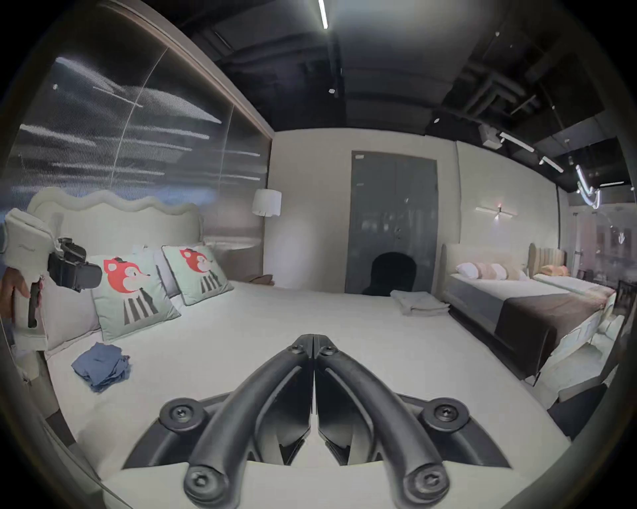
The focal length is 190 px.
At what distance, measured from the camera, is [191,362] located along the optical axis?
1.478 feet

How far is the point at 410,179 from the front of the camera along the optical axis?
2.609 metres

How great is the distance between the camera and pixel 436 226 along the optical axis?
102.78 inches

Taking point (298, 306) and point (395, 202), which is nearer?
point (298, 306)

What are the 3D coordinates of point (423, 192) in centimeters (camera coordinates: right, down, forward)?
(166.4, -100.7, 259.3)

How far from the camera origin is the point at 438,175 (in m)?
2.512

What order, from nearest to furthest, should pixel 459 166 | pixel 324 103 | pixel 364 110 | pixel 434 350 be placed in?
pixel 434 350 < pixel 364 110 < pixel 459 166 < pixel 324 103

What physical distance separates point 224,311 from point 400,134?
3.400 m

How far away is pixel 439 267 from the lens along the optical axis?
8.673 feet

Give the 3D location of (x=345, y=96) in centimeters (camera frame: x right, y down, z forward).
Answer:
(36.2, -211.0, 190.7)

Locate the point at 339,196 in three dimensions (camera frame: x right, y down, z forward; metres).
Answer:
(0.324, -0.908, 2.811)

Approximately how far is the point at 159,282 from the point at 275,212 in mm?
1743

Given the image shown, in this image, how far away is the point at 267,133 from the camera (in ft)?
8.767

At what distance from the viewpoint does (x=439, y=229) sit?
260.6 cm

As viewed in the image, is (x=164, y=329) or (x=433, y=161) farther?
(x=433, y=161)

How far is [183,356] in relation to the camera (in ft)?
1.516

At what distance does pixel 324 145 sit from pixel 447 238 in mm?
2520

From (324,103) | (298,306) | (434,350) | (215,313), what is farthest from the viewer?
(324,103)

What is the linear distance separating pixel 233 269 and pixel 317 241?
132.0 centimetres

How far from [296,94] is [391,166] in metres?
2.304

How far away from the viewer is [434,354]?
0.558 m

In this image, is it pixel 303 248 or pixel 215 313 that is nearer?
pixel 215 313

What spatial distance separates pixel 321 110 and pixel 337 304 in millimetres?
3292
